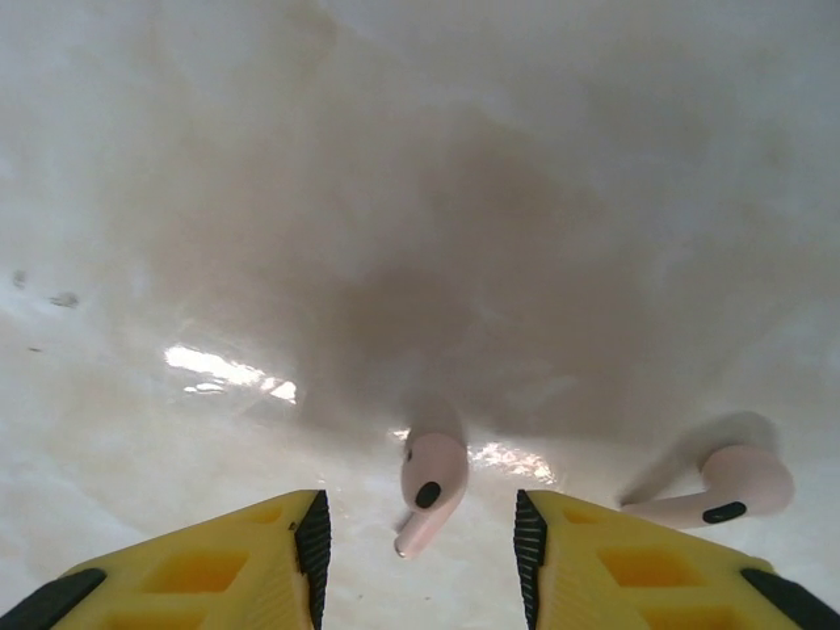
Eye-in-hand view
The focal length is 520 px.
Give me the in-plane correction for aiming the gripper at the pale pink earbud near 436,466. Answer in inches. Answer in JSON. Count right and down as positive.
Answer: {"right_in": 0.1, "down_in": 0.0}
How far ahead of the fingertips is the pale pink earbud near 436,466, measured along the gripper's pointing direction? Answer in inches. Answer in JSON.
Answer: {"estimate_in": 0.5}
